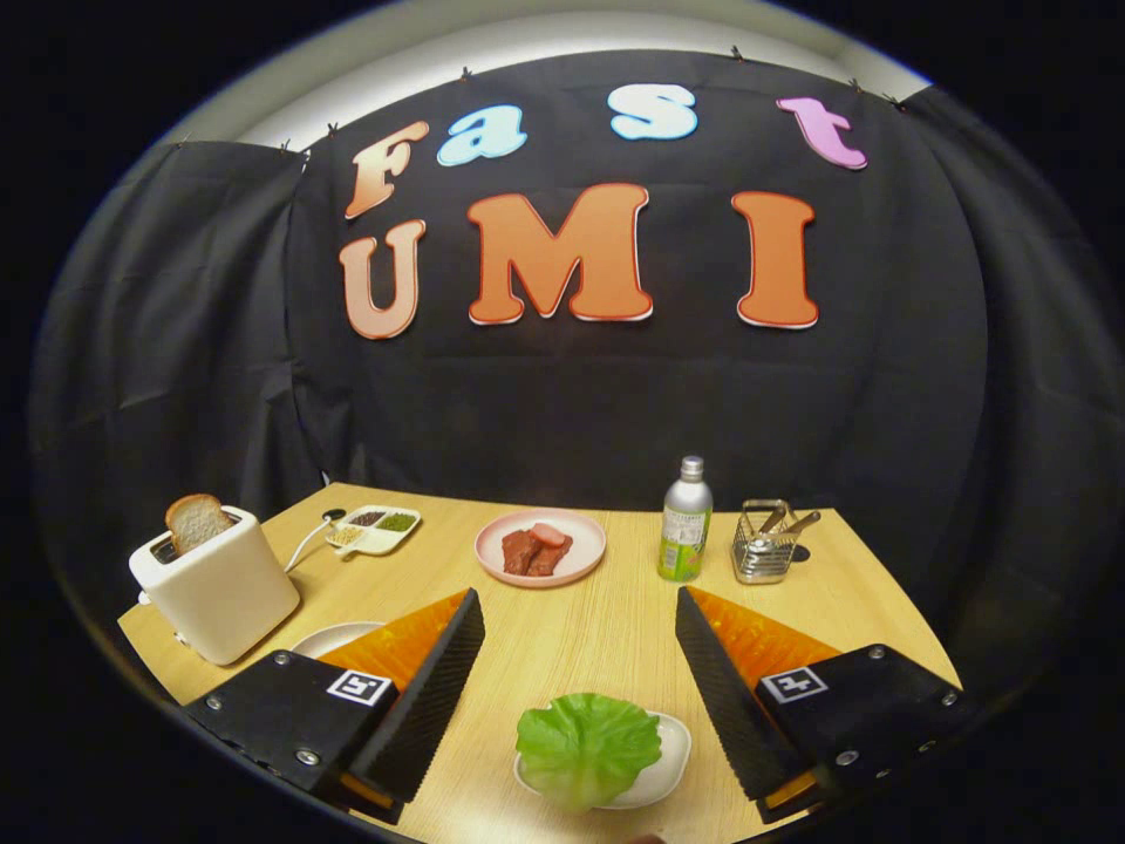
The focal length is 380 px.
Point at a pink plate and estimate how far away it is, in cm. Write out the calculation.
Pixel: (585, 546)
Edge pixels: (476, 552), (605, 544)
Apparent size = √((605 - 476)² + (552 - 544)²) = 129 px
Real size ≈ 20.2 cm
Distance = focal length × real size / apparent size = 380 × 20.2 / 129 = 59.5 cm
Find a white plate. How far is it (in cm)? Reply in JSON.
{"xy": [329, 639], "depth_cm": 31.4}
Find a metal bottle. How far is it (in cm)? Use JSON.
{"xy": [684, 522], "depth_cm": 44.8}
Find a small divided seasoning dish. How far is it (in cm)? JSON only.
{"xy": [374, 528], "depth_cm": 61.3}
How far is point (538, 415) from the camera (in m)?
0.801
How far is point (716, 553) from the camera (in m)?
0.538
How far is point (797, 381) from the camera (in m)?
0.646
